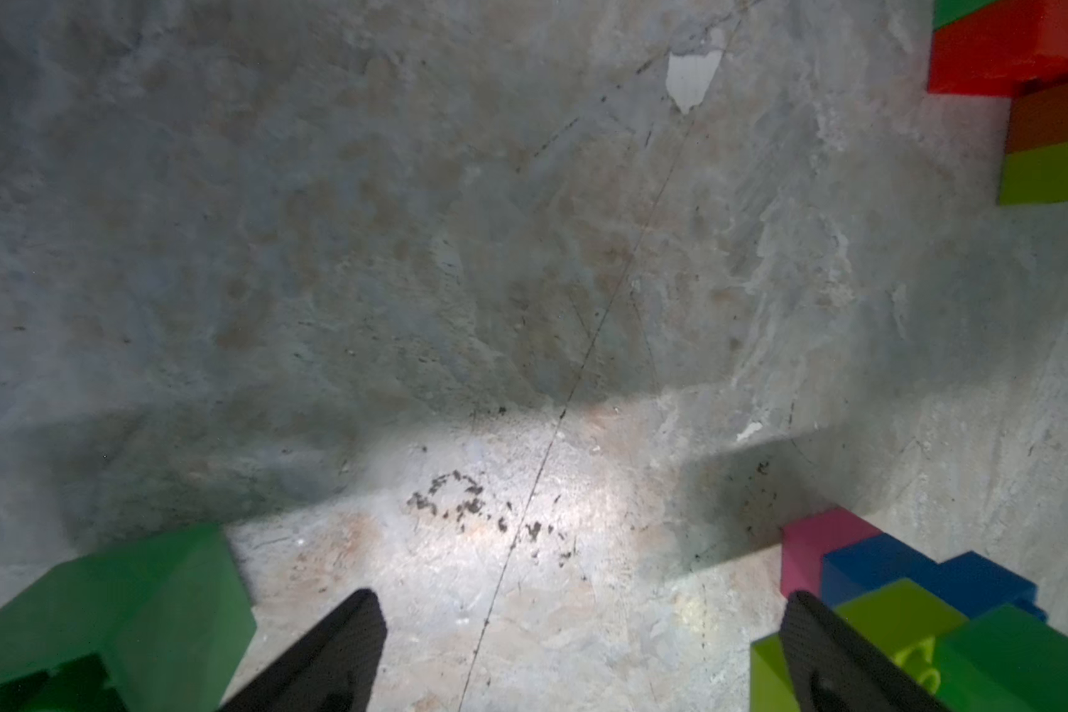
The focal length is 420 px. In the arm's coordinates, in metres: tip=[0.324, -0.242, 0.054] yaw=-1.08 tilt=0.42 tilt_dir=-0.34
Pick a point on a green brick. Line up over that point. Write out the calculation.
Green brick: at (1026, 681)
Where the gripper would land: (537, 501)
Error right in the picture ≈ 0.112 m
Error up in the picture ≈ -0.029 m
Picture right, in the arm's axes = (cos(yaw), sin(yaw)) = (cos(-1.08), sin(-1.08)) = (0.471, -0.882)
Picture up, in the arm's axes = (-sin(yaw), cos(yaw)) = (0.882, 0.471)
Move = error right × picture right + error up × picture up = 0.112 × (0.471, -0.882) + (-0.029) × (0.882, 0.471) = (0.027, -0.112) m
Goal = tip + move = (0.324, -0.242) + (0.027, -0.112) = (0.351, -0.354) m
Distance to move = √(0.027² + (-0.112)²) = 0.115 m
Lined up before the move (within 0.02 m)? 0.115 ≥ 0.02, so no
